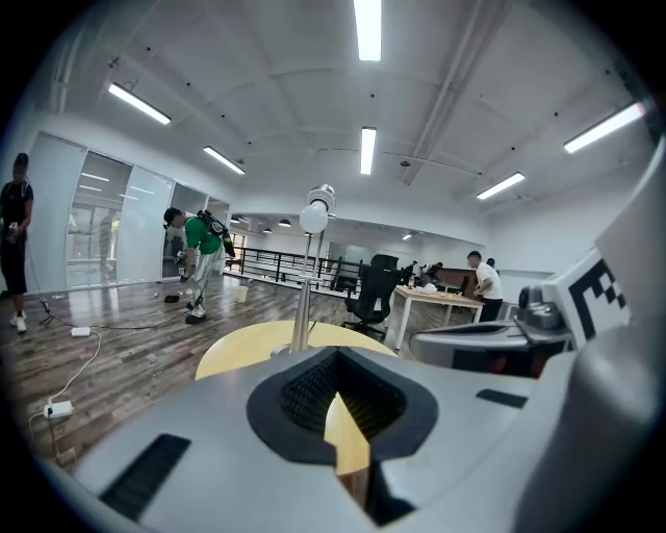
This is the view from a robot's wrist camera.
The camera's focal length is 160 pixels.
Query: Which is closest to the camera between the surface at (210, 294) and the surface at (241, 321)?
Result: the surface at (241, 321)
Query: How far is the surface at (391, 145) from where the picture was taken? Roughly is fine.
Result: roughly 2.7 m
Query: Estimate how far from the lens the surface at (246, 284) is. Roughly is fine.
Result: roughly 3.8 m
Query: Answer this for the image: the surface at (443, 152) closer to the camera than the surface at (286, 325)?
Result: nope
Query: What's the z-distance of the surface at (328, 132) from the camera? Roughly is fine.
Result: roughly 2.8 m
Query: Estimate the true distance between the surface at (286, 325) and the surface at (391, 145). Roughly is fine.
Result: roughly 3.7 m
